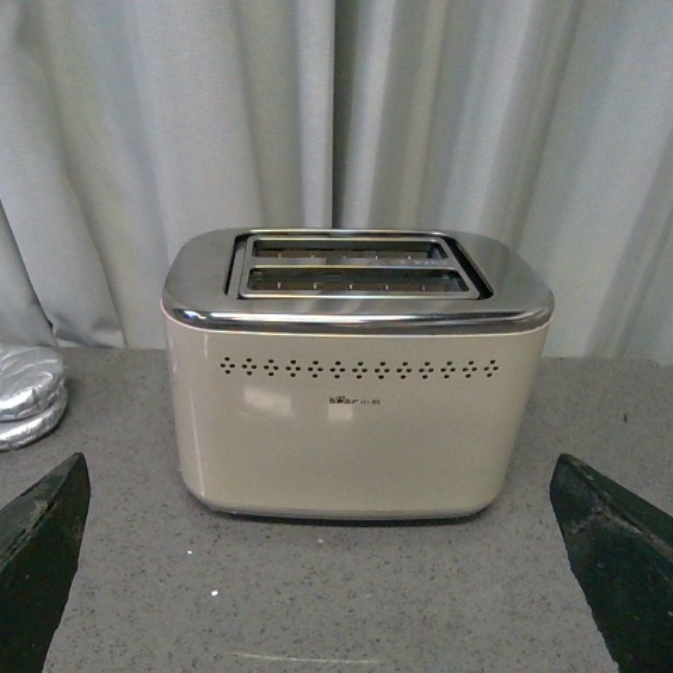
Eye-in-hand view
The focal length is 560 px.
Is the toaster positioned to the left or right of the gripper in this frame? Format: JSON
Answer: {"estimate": "right"}
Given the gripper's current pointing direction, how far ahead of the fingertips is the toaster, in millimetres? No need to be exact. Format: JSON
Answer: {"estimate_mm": 203}
